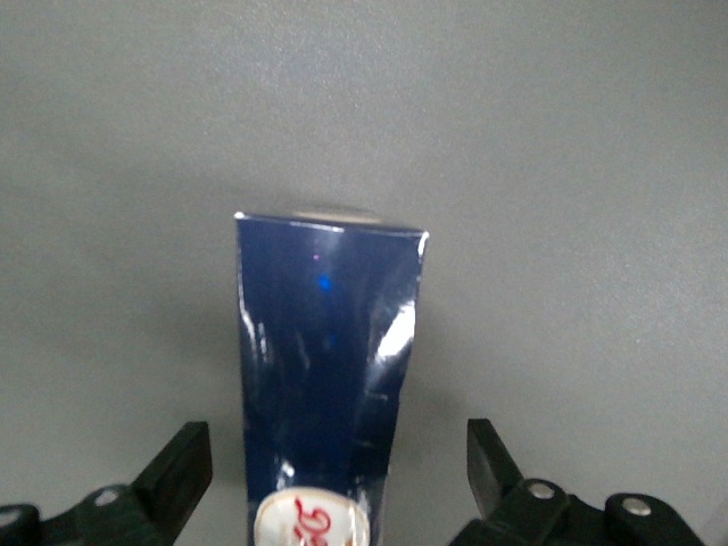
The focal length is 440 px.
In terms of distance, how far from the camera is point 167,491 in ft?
0.393

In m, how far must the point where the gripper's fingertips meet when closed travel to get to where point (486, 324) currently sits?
0.067

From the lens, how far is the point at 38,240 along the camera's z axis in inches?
6.13

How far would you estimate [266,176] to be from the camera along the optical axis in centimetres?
15.1

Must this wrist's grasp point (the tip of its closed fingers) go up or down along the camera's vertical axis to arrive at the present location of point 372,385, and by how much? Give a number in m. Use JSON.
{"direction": "up", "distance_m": 0.025}

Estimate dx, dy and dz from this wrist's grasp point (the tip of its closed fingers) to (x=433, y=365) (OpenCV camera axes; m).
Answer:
(0.037, -0.019, 0.004)

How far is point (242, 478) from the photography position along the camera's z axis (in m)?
0.173

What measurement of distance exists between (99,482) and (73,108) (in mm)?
140

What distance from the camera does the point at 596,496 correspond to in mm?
177

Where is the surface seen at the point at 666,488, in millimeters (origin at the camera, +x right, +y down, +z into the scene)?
(120, 84, 176)

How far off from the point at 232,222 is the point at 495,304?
99 millimetres

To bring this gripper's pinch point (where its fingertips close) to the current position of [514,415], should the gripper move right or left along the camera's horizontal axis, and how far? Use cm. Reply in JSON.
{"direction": "right", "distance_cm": 7.0}

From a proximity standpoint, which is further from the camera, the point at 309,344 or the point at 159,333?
the point at 159,333

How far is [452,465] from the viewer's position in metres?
0.175

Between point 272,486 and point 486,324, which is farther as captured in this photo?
point 486,324

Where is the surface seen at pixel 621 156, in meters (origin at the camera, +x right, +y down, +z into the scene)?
(0.088, -0.043, 0.152)

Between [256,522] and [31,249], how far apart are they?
12.4 centimetres

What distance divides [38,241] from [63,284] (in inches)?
0.67

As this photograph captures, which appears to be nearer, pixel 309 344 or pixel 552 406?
pixel 309 344

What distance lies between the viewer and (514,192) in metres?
0.155

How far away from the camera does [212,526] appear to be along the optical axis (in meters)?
0.176

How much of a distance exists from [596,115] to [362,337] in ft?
0.374

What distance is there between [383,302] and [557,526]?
61 millimetres

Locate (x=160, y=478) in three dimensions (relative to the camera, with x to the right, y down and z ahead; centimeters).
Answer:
(-5.5, 5.3, 11.6)

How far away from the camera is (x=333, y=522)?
119 millimetres
